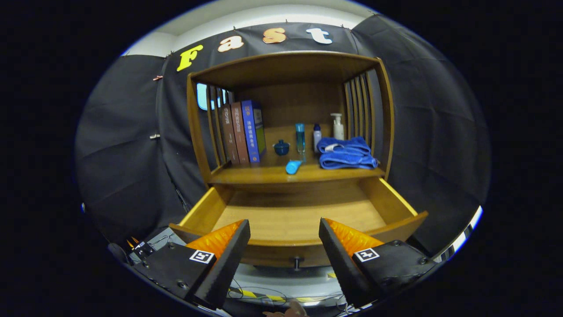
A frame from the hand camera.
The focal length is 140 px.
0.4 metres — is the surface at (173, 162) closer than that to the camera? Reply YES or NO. NO
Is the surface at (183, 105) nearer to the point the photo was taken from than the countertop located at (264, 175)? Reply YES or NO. NO
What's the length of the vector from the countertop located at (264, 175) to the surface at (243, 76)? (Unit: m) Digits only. 0.376
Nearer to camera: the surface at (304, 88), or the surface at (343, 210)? surface at (343, 210)
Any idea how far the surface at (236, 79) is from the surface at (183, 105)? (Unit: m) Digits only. 0.806
